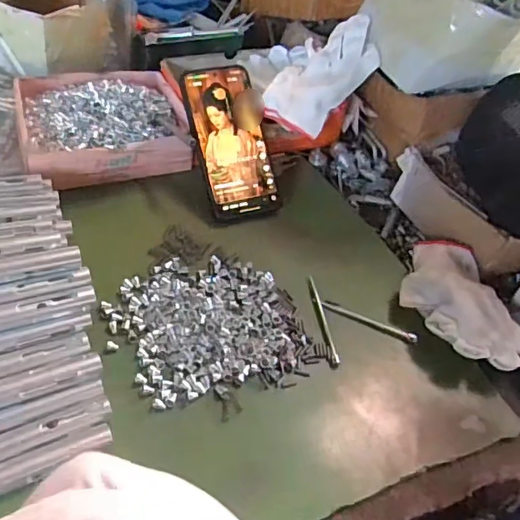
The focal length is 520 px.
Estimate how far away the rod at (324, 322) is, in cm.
44.7
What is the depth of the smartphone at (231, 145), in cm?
53.5
